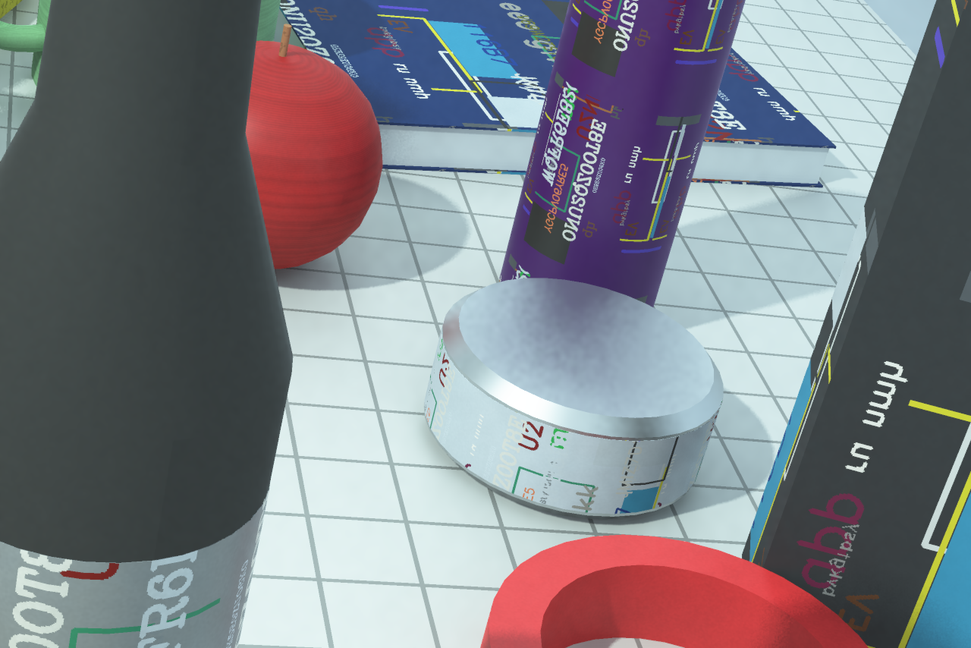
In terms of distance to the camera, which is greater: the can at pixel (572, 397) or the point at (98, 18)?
can at pixel (572, 397)
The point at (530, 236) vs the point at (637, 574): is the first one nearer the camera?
no
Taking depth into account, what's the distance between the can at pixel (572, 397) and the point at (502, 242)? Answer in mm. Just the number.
163
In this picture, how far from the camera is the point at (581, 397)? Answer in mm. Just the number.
533
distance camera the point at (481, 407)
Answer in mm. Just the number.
535
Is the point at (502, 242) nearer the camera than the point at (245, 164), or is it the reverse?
point at (245, 164)
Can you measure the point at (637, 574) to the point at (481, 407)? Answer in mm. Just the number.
73
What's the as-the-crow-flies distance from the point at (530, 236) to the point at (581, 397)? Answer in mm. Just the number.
105
